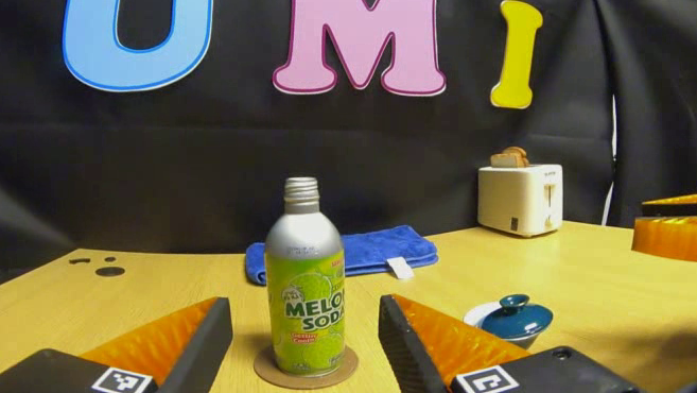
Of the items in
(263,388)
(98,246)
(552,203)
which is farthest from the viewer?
(552,203)

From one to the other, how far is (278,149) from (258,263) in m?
0.187

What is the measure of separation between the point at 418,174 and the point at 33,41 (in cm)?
69.2

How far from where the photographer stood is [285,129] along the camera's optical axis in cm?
46.8

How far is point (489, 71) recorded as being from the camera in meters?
0.587

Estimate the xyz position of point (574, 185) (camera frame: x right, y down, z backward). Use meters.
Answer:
(0.515, -0.004, -0.650)

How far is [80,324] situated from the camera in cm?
24.3

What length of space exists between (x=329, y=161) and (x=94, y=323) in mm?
406

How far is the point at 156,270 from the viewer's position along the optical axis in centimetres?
41.3

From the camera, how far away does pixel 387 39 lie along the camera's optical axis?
474 mm

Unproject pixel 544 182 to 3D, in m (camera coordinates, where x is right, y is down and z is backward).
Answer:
(0.362, -0.014, -0.552)

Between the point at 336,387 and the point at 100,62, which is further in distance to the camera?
the point at 100,62

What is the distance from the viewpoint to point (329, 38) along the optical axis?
17.39 inches

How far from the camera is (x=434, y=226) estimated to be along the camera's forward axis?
2.102ft

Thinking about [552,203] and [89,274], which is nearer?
[89,274]

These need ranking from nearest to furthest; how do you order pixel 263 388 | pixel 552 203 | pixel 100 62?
pixel 263 388 < pixel 100 62 < pixel 552 203

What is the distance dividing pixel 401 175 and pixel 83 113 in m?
0.517

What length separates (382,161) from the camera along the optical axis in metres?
0.552

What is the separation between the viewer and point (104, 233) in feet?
1.383

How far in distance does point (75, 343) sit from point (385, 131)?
0.528m

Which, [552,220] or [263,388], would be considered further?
[552,220]

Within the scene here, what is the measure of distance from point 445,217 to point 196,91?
50.5 cm

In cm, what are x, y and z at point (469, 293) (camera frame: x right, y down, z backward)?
(14.8, 13.8, -38.2)
